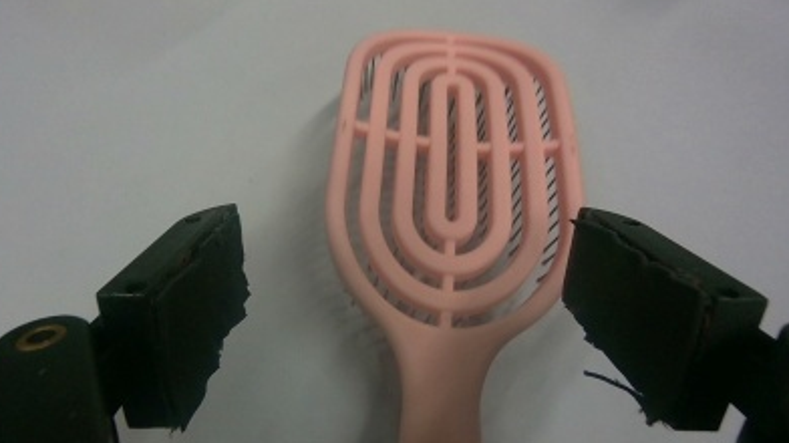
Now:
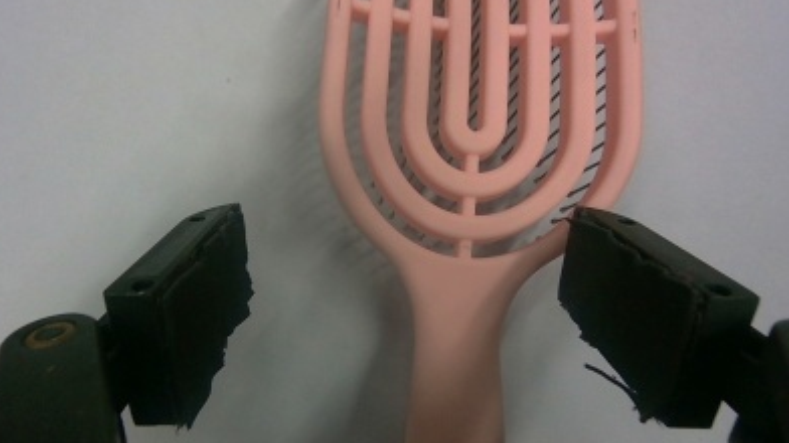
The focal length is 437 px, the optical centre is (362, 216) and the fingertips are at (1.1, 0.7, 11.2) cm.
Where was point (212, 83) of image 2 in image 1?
[236, 181]
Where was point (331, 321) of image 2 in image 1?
[327, 394]
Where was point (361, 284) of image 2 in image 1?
[357, 362]
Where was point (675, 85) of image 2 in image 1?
[615, 198]
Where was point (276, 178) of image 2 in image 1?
[285, 260]
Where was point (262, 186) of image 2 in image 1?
[272, 265]
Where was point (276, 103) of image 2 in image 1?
[289, 200]
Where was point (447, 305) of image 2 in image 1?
[432, 370]
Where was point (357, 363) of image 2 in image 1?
[350, 436]
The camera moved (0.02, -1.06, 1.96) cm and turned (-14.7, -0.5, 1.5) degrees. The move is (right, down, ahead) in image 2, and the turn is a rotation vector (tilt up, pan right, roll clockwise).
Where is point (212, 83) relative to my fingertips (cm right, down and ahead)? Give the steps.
In image 1: (236, 181)
Lens distortion: small
With the camera's turn undone = (236, 181) rotated by (14.7, 0.5, -1.5) degrees = (231, 67)
Shift in x = 231 - 212 = 19 px
Pixels from centre = 231 - 362 = -131 px
Depth = (focal length * move right - pixels from centre * move ahead) / shift = (437 * 0.02 - (-131) * 1.96) / 19 = (8.74 - (-256.76)) / 19 = 265.5 / 19 = 14.0 cm
Right of the camera = (x - centre x) * depth / focal length = (212 - 362) * 14.0 / 437 = -4.8 cm
Down from the camera = (y - centre y) * depth / focal length = (83 - 216) * 14.0 / 437 = -4.3 cm
Offset = (right, down, depth) - fingertips = (-4.8, -4.3, 14.0) - (1.1, 0.7, 11.2) = (-5.9, -5.0, 2.8) cm
Would closing now pinch that exact spot? no
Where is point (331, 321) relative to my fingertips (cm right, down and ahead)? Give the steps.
In image 1: (327, 394)
Lens distortion: small
With the camera's turn undone = (327, 394) rotated by (14.7, 0.5, -1.5) degrees = (336, 274)
Shift in y = 274 - 321 = -47 px
Pixels from centre = 274 - 216 = 58 px
Depth = (focal length * move down - pixels from centre * move ahead) / shift = (437 * (-1.06) - 58 * 1.96) / (-47) = (-463.22 - 113.68) / (-47) = -576.9 / (-47) = 12.3 cm
Right of the camera = (x - centre x) * depth / focal length = (331 - 362) * 12.3 / 437 = -0.9 cm
Down from the camera = (y - centre y) * depth / focal length = (321 - 216) * 12.3 / 437 = 3.0 cm
Offset = (right, down, depth) - fingertips = (-0.9, 3.0, 12.3) - (1.1, 0.7, 11.2) = (-2.0, 2.3, 1.1) cm
Would closing now pinch that exact spot? no
